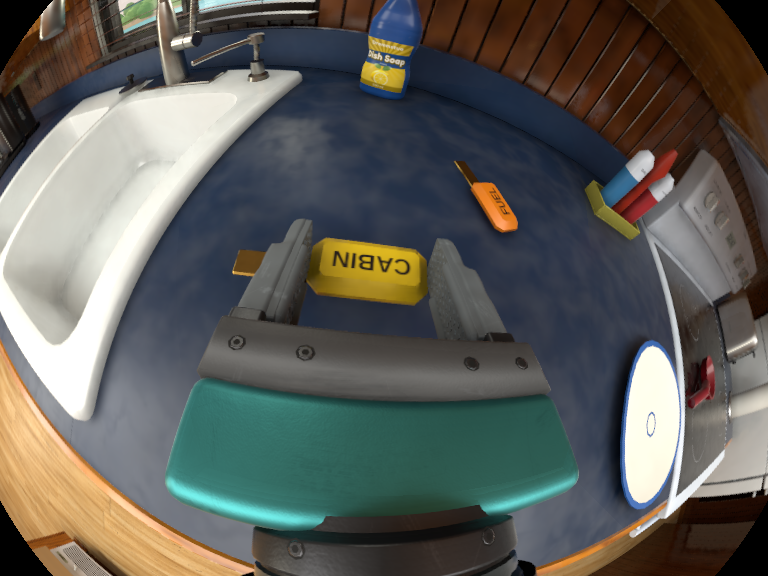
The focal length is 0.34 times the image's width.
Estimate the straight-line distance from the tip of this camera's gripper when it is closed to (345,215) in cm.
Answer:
10.3

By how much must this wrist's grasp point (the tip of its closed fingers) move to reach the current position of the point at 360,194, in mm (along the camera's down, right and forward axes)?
(-71, -17, 102)

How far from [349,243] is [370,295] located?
32 millimetres

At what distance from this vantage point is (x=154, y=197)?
19.1cm

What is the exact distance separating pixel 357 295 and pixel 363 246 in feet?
0.094

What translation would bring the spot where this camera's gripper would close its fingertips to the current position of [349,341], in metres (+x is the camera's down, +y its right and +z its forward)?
(0.036, -0.002, -0.086)

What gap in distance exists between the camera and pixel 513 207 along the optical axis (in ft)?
0.973

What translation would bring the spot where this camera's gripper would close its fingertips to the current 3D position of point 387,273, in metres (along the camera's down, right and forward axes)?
(0.014, 0.009, -0.006)

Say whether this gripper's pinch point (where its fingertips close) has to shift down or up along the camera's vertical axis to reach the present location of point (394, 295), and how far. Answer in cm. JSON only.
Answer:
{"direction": "down", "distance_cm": 2.7}

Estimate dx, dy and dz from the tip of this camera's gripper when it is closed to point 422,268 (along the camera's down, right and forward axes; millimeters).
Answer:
(11, 29, 3)

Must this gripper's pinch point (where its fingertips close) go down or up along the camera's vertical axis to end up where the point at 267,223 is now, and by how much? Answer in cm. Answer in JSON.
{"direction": "up", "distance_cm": 3.6}

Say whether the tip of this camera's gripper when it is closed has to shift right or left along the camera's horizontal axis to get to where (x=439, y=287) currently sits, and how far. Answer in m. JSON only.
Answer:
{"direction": "right", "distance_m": 0.036}

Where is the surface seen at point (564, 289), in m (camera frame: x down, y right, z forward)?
(0.002, 0.211, 0.259)

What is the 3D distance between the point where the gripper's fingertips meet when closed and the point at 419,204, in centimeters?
13.5

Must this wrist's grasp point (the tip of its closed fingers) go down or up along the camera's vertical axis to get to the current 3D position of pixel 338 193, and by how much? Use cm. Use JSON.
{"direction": "up", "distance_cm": 7.2}

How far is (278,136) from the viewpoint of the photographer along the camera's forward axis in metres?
0.274

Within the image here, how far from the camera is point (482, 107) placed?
0.403 meters

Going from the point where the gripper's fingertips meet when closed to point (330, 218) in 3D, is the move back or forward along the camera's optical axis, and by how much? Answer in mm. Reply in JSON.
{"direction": "forward", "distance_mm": 83}

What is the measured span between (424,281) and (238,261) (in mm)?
115

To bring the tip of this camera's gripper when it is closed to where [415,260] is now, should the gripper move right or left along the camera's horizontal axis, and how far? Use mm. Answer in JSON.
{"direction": "right", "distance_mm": 25}
